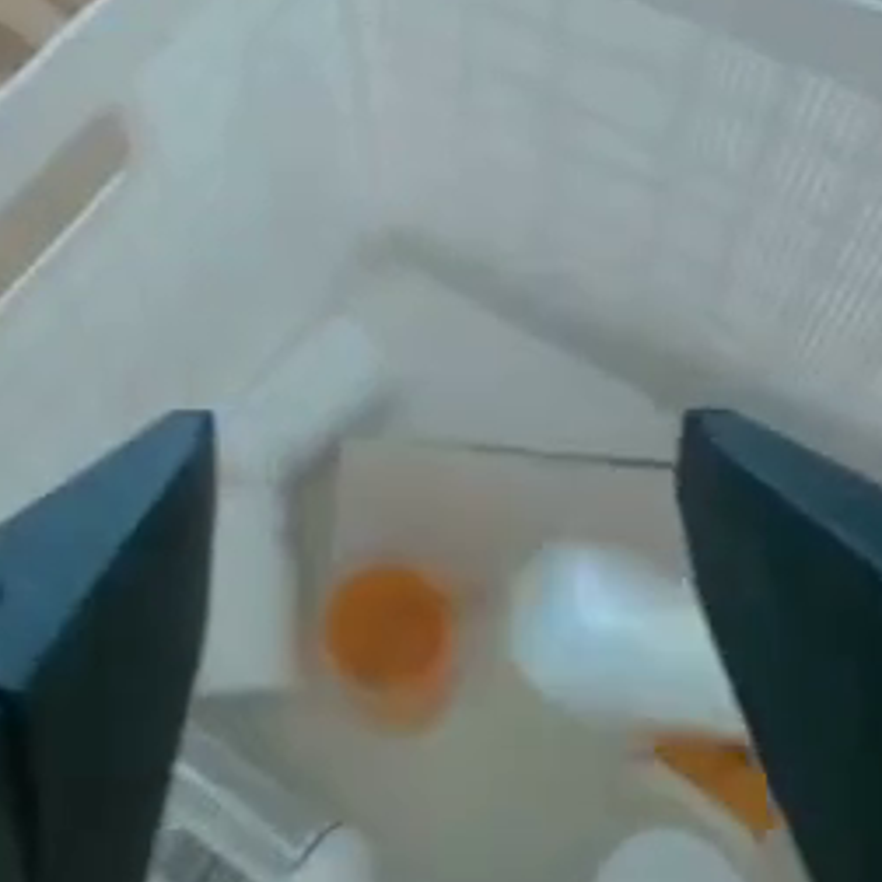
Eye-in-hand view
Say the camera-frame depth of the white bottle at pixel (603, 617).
About 36.4 centimetres
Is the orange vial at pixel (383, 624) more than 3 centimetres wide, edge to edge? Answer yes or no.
Yes
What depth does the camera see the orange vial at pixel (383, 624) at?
About 37.6 centimetres
